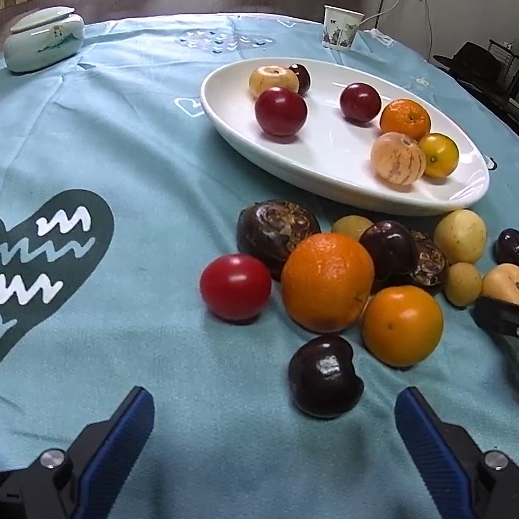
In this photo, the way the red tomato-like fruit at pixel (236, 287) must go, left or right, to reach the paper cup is right.
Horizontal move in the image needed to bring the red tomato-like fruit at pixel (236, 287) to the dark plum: right.
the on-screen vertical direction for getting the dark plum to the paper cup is up
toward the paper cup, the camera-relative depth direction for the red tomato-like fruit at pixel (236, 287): farther
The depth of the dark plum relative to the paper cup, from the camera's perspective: closer.
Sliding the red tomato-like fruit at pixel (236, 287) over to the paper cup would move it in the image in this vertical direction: up.
